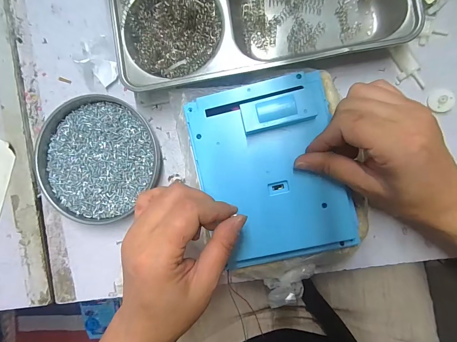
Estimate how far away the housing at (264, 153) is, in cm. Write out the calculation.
Endpoints: (249, 84), (292, 257)
Real size ≈ 15.3 cm
Size in the image = √((292 - 249)² + (257 - 84)²) = 178 px
Focal length ≈ 270 px
Distance = focal length × real size / size in the image = 270 × 15.3 / 178 = 23.2 cm
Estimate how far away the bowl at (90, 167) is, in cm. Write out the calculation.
Endpoints: (98, 94), (98, 224)
Real size ≈ 14.7 cm
Size in the image = 224 - 94 = 130 px
Distance = focal length × real size / size in the image = 270 × 14.7 / 130 = 30.5 cm
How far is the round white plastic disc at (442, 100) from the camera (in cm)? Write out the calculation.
Endpoints: (426, 100), (455, 100)
Real size ≈ 2.9 cm
Size in the image = 455 - 426 = 29 px
Distance = focal length × real size / size in the image = 270 × 2.9 / 29 = 27.0 cm
